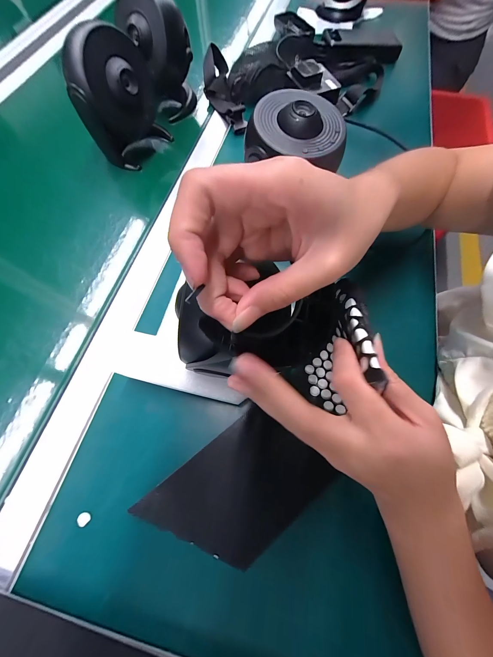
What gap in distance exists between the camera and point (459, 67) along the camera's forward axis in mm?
800

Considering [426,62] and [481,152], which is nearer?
[481,152]

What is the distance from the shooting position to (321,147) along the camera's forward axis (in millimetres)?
253

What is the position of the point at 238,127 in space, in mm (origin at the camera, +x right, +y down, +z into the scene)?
(-14, -345, 412)

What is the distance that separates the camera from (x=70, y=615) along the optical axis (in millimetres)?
193

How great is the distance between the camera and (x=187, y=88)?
455mm

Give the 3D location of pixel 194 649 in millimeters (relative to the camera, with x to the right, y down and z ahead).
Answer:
(-41, 250, 187)

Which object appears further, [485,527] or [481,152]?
[481,152]

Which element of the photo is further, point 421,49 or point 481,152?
point 421,49

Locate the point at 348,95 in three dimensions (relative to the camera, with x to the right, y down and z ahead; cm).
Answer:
(18.2, -41.2, 42.5)

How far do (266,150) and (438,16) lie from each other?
1.009 metres

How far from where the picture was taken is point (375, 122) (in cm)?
80.1

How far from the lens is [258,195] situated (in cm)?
9.4

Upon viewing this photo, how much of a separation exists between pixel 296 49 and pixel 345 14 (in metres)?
0.214

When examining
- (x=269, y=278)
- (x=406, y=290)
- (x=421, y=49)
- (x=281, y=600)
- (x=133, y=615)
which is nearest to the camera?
(x=269, y=278)

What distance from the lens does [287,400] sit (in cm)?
12.1

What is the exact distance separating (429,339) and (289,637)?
12.42 inches

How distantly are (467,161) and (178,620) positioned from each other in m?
0.472

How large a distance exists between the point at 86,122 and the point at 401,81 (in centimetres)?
95.5

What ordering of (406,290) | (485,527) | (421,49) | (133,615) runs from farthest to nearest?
1. (421,49)
2. (406,290)
3. (133,615)
4. (485,527)

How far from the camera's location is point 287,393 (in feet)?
0.403

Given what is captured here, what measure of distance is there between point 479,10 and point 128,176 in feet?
3.818

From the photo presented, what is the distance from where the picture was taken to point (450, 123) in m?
0.846
